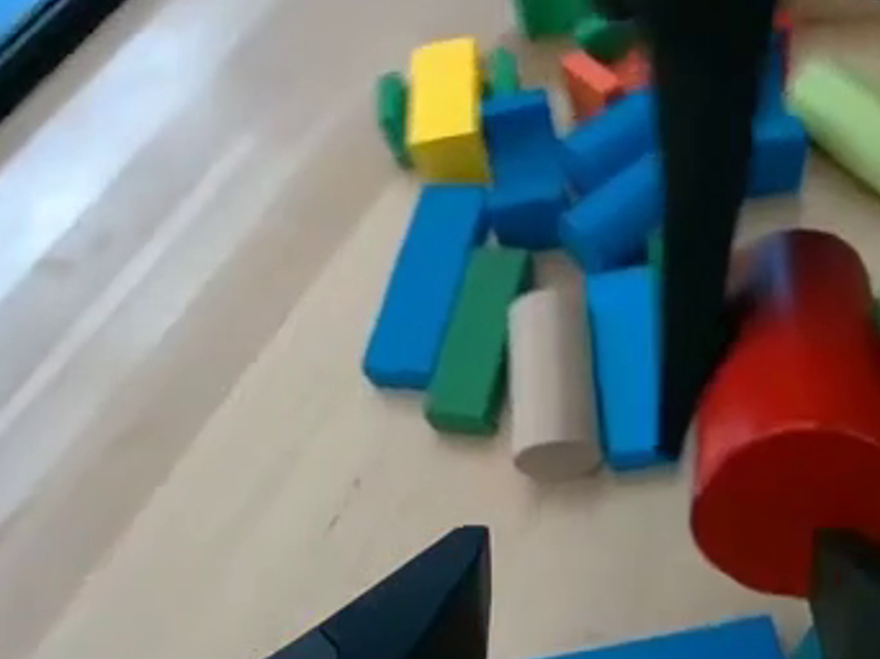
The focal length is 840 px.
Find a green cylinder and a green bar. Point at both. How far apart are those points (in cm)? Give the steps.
Green cylinder: at (873, 135), depth ≈ 30.5 cm
Green bar: at (469, 379), depth ≈ 30.2 cm
Offset in the image plane ≈ 17.4 cm
Depth offset = 30.5 − 30.2 = 0.3 cm
Straight-line distance = √(offset in the image plane² + depth offset²) = √(17.4² + 0.3²) = 17.4 cm
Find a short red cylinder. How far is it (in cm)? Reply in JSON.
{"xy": [806, 456], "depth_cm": 10.3}
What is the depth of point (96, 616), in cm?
30.1
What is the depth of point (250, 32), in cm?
44.4
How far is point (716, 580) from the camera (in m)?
0.267
